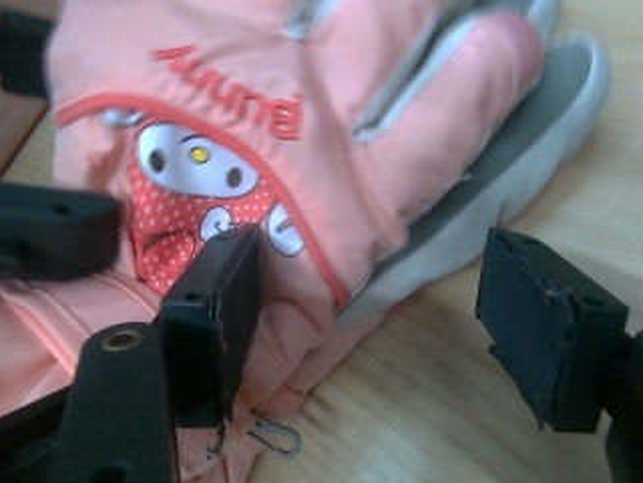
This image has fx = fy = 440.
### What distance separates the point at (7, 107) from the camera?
24.6 cm

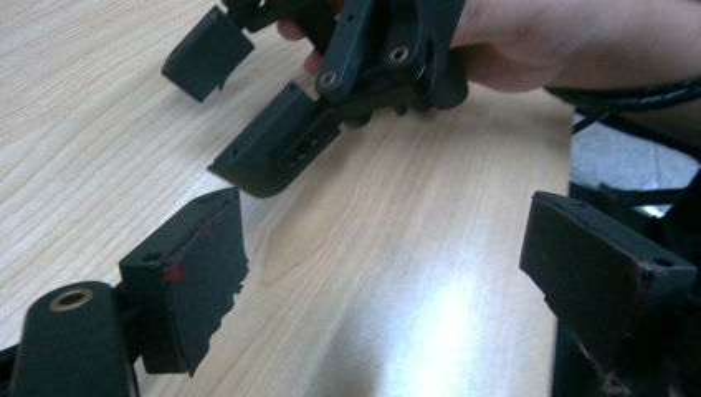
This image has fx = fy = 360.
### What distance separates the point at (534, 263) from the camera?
9.2 cm

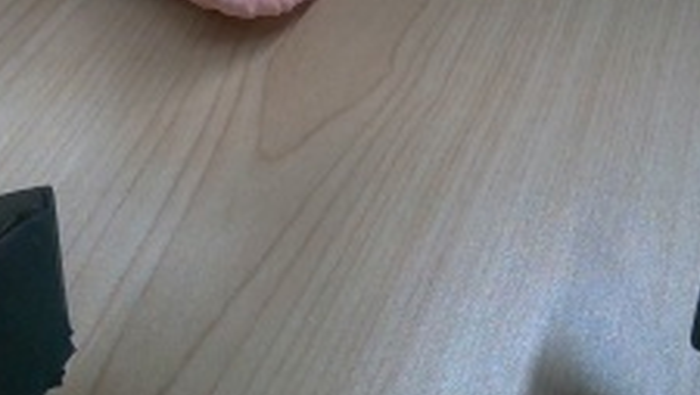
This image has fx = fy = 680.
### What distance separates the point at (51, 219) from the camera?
7.9 cm

